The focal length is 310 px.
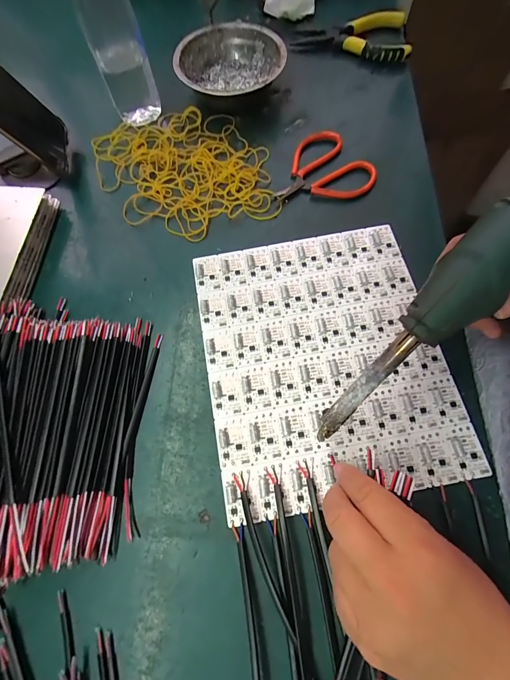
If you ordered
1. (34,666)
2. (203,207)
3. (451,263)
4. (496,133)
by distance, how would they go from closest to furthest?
(451,263) < (34,666) < (203,207) < (496,133)

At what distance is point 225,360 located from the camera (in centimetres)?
27.8

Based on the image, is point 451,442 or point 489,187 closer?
point 451,442

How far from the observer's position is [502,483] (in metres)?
0.23

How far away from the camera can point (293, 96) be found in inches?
15.25

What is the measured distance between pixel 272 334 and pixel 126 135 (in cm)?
30.5

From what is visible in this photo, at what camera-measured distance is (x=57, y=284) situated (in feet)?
1.02

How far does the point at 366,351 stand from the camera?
0.907 feet

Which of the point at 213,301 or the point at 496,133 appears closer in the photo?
the point at 213,301

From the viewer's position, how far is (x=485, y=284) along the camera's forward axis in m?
0.17

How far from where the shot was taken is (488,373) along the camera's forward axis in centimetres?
25.9

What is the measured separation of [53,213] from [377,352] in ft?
1.18

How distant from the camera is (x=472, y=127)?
71.3 cm

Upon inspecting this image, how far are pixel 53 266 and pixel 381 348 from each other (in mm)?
332

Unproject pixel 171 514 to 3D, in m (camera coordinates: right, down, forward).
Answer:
(-0.063, 0.133, 0.237)

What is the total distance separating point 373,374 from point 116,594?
0.776 feet

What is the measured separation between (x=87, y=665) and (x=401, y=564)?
0.711 ft

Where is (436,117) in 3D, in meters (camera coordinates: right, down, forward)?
(0.401, -0.492, 0.691)

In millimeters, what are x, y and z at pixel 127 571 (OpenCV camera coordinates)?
(-92, 167, 226)

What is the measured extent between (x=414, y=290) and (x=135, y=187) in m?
0.31

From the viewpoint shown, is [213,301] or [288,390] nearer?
[288,390]

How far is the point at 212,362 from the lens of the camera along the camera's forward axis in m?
0.28

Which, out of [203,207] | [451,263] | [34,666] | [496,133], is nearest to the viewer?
[451,263]
